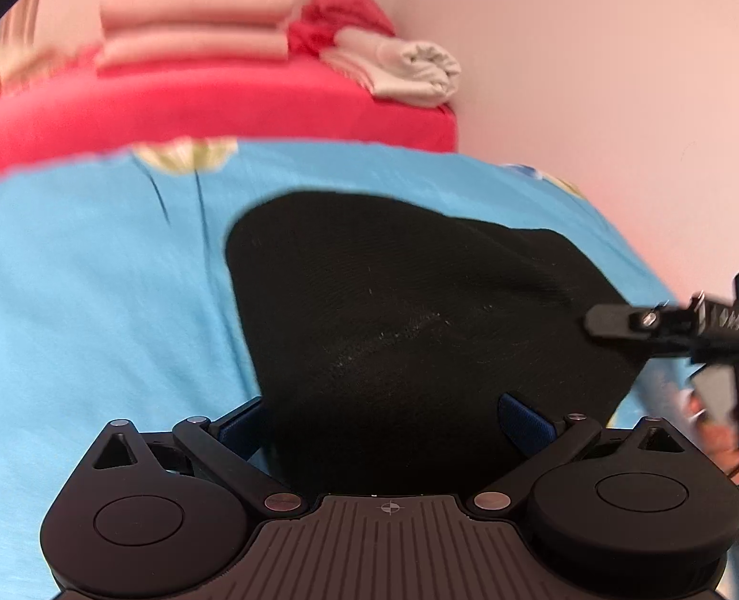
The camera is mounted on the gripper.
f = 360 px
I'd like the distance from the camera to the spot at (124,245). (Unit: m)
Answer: 0.176 m, roughly.
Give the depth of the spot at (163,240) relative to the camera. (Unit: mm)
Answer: Roughly 187 mm.
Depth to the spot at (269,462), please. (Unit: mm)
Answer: About 121 mm.
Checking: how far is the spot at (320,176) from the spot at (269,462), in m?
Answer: approx 0.225 m
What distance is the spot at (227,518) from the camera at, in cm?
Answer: The spot at (227,518) sits about 5.2 cm away.
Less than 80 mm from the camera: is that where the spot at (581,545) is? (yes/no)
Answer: yes
